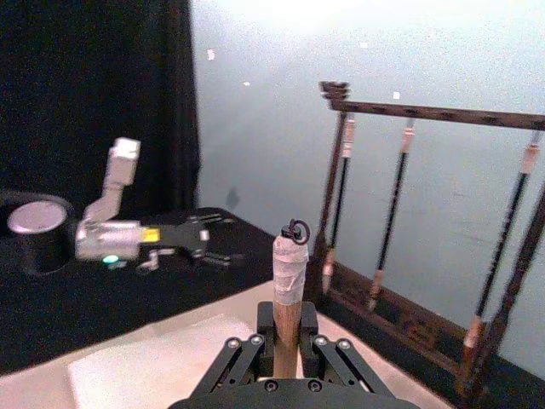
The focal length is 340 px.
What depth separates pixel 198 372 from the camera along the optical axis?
1.357 ft

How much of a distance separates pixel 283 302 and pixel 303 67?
674mm

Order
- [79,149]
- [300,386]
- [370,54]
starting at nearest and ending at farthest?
[300,386], [370,54], [79,149]

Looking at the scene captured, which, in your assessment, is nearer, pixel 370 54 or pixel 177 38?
pixel 370 54

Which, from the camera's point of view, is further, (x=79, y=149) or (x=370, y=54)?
(x=79, y=149)

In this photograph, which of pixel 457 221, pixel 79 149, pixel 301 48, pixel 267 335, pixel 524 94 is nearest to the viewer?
pixel 267 335

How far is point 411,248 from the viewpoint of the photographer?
0.588m

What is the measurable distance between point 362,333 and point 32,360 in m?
0.456

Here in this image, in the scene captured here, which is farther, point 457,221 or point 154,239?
point 457,221

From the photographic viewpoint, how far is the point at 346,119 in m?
0.457

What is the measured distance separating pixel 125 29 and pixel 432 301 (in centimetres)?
102.9

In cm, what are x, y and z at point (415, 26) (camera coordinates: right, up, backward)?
(22.9, 28.3, -52.7)

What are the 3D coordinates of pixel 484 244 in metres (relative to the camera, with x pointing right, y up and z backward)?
(0.319, -0.060, -0.497)

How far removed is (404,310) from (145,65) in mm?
966

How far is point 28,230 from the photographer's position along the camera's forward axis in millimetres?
398

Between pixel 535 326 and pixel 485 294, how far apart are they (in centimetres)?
20.5

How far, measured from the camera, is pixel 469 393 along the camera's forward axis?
35.4cm

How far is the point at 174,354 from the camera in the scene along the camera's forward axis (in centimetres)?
44.1

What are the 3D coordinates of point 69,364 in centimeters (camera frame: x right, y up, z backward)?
(-25.5, -20.3, -42.2)

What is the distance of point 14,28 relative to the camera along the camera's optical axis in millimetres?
816

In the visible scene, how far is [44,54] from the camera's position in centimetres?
86.0

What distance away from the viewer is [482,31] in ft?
1.507

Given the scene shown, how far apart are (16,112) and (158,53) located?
416 mm
